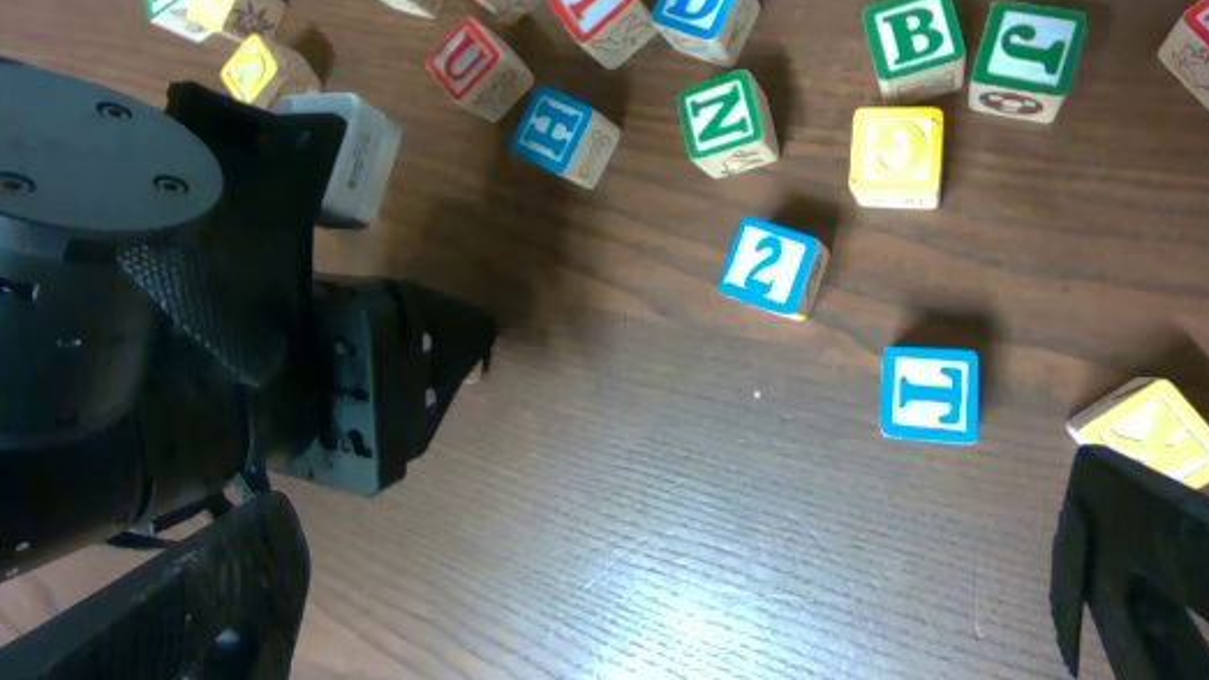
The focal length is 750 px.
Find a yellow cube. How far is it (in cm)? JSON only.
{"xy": [1140, 422], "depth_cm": 22.4}
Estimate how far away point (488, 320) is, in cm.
32.4
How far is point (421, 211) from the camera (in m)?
0.365
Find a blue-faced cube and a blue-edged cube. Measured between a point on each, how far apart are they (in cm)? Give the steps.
Blue-faced cube: pixel (775, 260), depth ~ 27.0 cm
Blue-edged cube: pixel (930, 375), depth ~ 24.6 cm
Gap in the image plane ~ 6.1 cm
Depth gap = 27.0 - 24.6 = 2.4 cm
Distance = sqrt(gap in the image plane**2 + depth gap**2) = sqrt(6.1**2 + 2.4**2) = 6.6 cm
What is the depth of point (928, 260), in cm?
28.0
